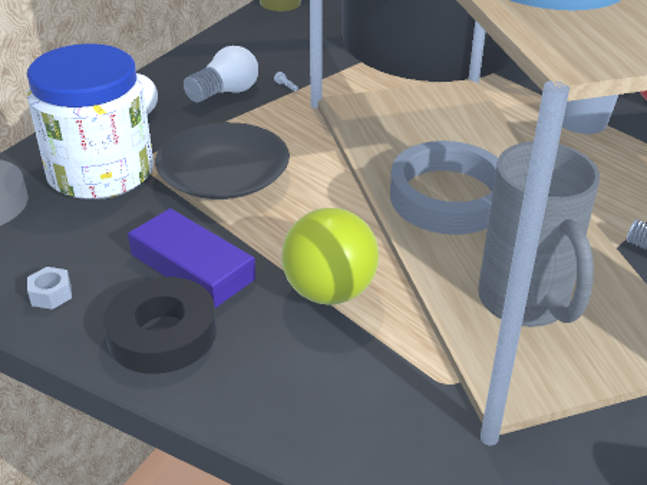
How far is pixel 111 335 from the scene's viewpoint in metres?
0.55

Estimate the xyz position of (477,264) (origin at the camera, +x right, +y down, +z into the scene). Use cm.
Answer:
(11.3, 1.7, 61.3)

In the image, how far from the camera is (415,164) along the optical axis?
690mm

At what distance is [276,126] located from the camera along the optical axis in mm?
773

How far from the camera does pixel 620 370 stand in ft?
1.75

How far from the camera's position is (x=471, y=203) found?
63.1 cm

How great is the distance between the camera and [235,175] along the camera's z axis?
0.71 m

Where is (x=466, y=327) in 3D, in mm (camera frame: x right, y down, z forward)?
(97, 58, 564)

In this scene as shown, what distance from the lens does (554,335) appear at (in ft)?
1.83

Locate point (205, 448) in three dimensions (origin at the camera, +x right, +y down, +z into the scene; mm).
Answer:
(-68, 120, 507)

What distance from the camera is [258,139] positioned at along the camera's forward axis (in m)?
0.73

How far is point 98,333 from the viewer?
0.57 m
